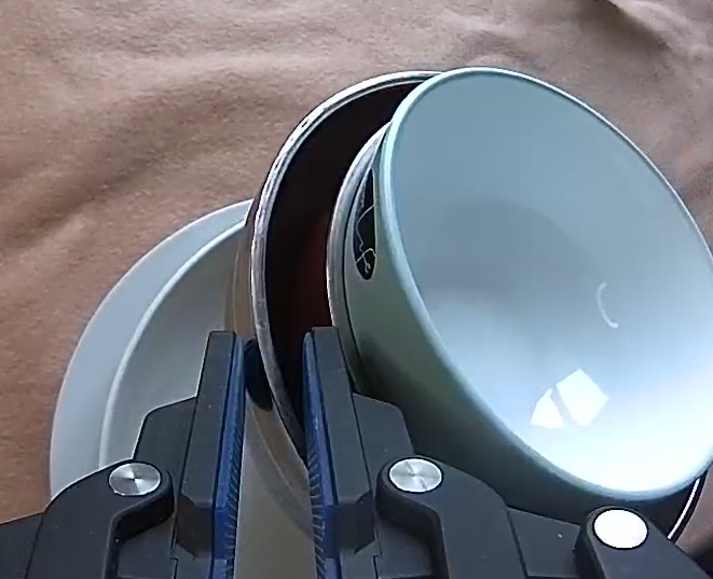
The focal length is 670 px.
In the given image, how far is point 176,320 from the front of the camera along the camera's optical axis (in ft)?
0.618

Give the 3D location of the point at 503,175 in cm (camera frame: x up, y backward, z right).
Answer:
(2.8, -16.2, 3.7)

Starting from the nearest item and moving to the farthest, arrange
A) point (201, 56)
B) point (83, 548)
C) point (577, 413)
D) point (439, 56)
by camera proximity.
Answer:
1. point (83, 548)
2. point (577, 413)
3. point (201, 56)
4. point (439, 56)

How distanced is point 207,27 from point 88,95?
0.069 meters

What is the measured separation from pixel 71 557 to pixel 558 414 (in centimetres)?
12.0

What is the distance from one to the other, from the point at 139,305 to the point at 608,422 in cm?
14.3

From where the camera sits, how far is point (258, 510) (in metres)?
0.191

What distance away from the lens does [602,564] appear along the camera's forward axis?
0.069 m

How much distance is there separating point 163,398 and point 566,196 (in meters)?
0.126

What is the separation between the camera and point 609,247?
17.3cm

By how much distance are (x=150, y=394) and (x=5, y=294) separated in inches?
2.99

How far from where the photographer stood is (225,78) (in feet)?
0.888

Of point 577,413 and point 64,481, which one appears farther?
point 64,481

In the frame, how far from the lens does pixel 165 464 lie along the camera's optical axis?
0.088 metres

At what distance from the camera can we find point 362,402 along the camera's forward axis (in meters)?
0.103

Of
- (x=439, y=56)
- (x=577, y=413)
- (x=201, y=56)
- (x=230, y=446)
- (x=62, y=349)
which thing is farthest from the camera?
(x=439, y=56)

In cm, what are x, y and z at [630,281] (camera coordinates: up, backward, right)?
(0.0, -17.1, 7.5)

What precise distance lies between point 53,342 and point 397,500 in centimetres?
17.2

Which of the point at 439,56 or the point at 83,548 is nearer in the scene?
the point at 83,548

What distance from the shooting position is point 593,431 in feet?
0.491

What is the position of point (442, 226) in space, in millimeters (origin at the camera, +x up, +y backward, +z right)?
(14, -155, 20)

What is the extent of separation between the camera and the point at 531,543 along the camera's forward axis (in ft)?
0.262

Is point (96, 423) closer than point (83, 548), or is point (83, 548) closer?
point (83, 548)
